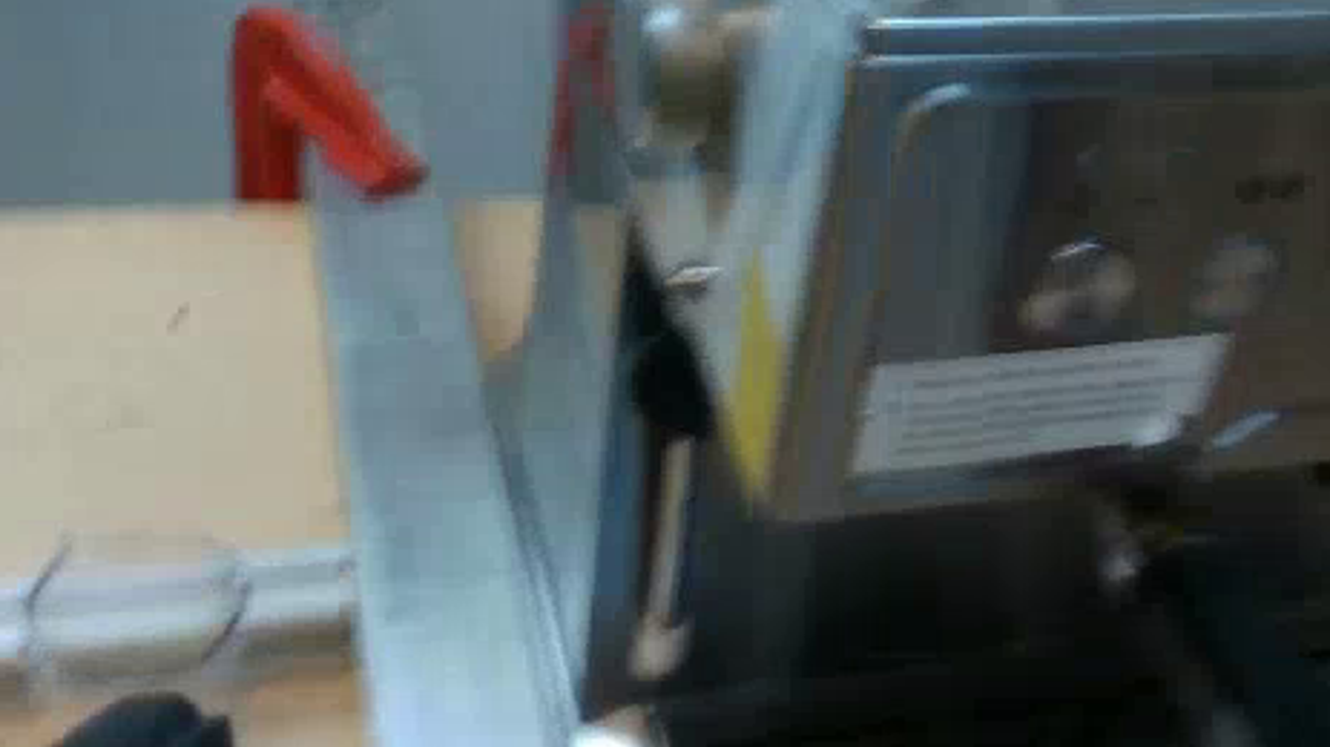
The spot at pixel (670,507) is 14.1 centimeters above the tabletop.
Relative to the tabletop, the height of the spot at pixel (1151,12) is 32.8 centimeters.
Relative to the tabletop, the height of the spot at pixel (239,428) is 0.0 centimeters.
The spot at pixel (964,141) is 30.8 centimeters above the tabletop.
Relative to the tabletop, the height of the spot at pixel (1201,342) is 26.2 centimeters.
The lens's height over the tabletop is 44.4 centimeters.
